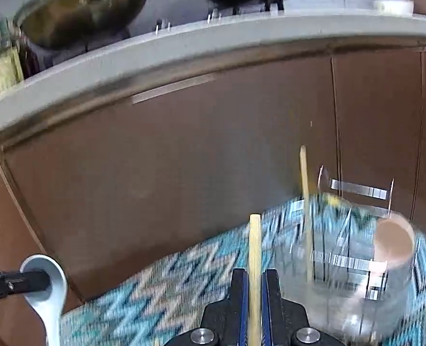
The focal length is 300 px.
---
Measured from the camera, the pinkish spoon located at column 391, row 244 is 9 inches away.
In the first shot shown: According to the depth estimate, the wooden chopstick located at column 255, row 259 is 5 inches from the camera.
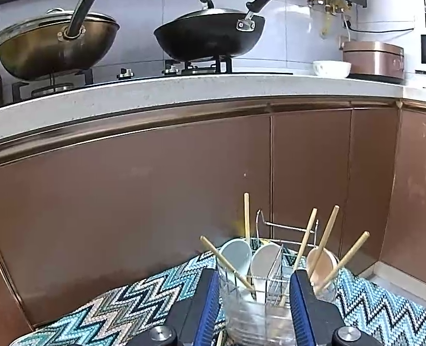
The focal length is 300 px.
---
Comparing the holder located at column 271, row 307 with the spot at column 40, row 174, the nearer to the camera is the holder located at column 271, row 307.
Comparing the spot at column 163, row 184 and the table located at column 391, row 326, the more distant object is the spot at column 163, row 184.
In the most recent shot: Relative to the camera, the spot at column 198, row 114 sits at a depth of 20 inches.
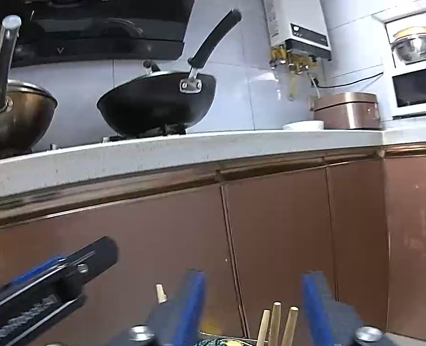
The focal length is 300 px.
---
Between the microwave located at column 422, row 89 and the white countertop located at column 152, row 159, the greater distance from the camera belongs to the microwave.
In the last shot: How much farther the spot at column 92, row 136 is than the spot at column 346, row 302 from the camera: 10 inches.
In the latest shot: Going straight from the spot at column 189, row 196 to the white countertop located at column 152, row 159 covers 3 inches.
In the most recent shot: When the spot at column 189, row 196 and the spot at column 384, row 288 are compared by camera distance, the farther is the spot at column 384, row 288.
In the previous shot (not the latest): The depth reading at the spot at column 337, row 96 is 27 inches.
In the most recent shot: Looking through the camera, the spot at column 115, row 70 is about 38 inches away.
